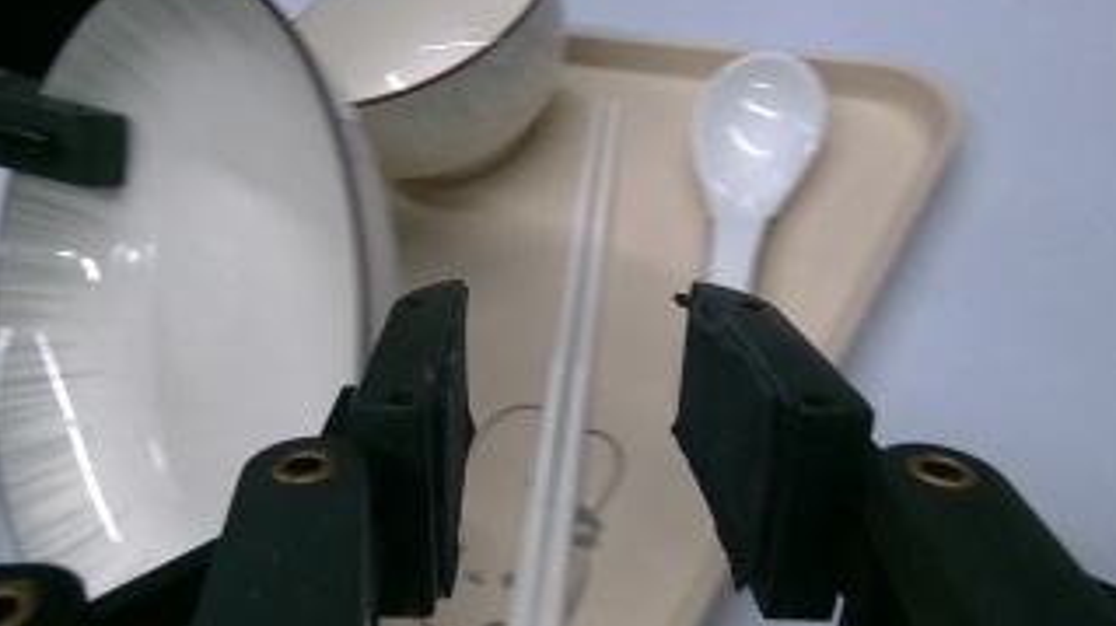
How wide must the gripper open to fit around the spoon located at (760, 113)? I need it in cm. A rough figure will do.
4 centimetres
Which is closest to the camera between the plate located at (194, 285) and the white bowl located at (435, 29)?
the plate
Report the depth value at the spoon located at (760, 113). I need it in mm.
256 millimetres
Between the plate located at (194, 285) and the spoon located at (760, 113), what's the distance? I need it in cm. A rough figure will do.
19 centimetres
